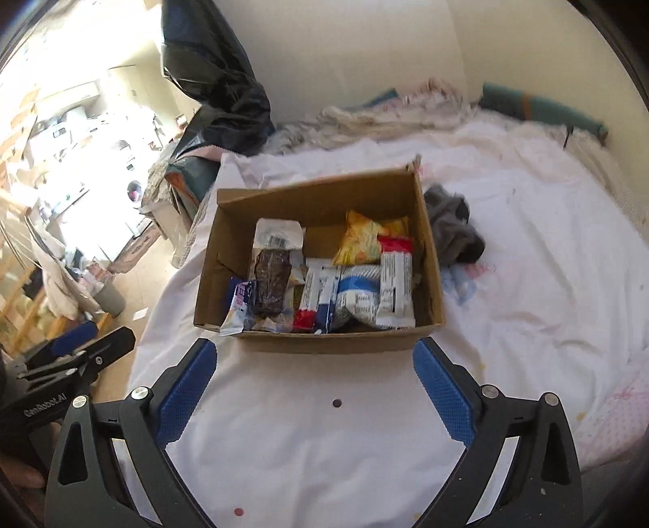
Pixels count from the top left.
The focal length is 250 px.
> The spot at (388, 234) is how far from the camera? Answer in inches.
12 in
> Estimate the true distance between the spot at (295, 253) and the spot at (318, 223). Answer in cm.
7 cm
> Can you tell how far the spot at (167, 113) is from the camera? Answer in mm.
2601 mm
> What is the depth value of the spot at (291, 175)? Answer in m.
0.68 m
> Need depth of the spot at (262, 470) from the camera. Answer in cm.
20 cm
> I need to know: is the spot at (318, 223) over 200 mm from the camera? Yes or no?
Yes
